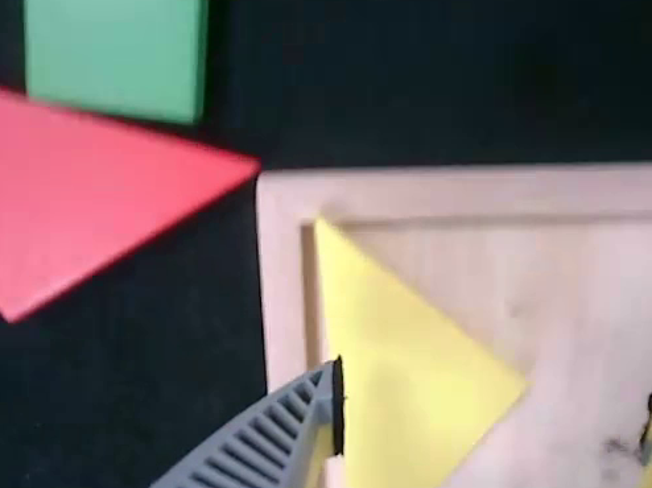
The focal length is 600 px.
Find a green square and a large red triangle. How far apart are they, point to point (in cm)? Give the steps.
Green square: at (118, 48), depth ≈ 12.6 cm
Large red triangle: at (86, 199), depth ≈ 13.6 cm
Gap in the image plane ≈ 3.2 cm
Depth gap = 13.6 - 12.6 = 1.0 cm
Straight-line distance = √(gap in the image plane² + depth gap²) = √(3.2² + 1.0²) = 3.4 cm
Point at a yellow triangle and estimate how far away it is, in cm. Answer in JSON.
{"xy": [408, 383], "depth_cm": 14.7}
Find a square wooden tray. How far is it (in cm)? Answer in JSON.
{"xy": [519, 191], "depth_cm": 13.8}
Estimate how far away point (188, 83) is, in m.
0.13
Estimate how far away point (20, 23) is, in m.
0.13
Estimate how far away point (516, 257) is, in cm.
14.6
